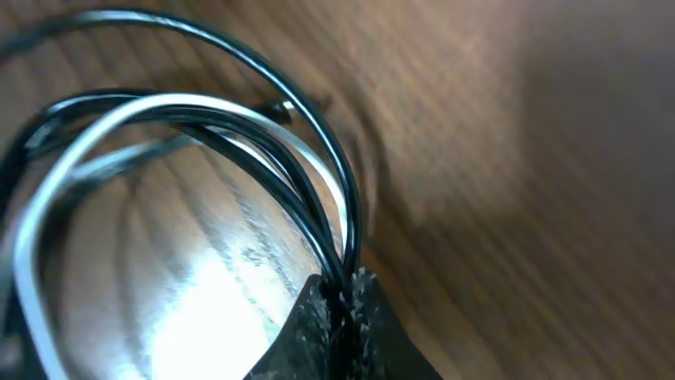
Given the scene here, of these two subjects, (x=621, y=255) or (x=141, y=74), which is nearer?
(x=621, y=255)

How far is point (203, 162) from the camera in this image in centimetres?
13.0

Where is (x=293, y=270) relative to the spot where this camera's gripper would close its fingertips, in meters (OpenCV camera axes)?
(-0.015, -0.005, 0.029)

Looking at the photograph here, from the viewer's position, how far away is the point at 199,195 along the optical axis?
12.9 centimetres

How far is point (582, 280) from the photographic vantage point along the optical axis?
0.377ft

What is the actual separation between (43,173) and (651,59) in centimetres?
23.0

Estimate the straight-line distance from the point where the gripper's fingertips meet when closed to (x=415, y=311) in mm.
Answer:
38

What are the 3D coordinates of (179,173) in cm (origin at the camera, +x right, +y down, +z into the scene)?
(-5.9, -0.6, 13.0)

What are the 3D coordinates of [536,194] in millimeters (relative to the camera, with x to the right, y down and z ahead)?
(70, 2, 118)

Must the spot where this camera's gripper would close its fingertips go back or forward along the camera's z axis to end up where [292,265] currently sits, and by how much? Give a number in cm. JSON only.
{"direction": "forward", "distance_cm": 2.9}

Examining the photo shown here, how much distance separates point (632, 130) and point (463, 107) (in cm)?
5.7

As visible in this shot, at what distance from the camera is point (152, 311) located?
0.127m

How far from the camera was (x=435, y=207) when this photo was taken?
121mm

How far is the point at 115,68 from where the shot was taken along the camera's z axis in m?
0.136

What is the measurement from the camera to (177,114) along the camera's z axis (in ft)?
0.377

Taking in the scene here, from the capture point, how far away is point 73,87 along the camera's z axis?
137 mm

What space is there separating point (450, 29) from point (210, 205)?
11.0 centimetres

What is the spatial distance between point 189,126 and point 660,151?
0.162m

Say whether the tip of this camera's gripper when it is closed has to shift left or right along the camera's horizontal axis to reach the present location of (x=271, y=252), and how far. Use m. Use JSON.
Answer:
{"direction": "left", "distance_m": 0.023}

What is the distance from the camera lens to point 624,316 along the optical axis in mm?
113

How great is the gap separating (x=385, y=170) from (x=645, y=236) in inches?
3.54

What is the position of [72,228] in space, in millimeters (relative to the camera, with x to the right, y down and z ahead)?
(-103, 16, 133)

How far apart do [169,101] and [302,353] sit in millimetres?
93
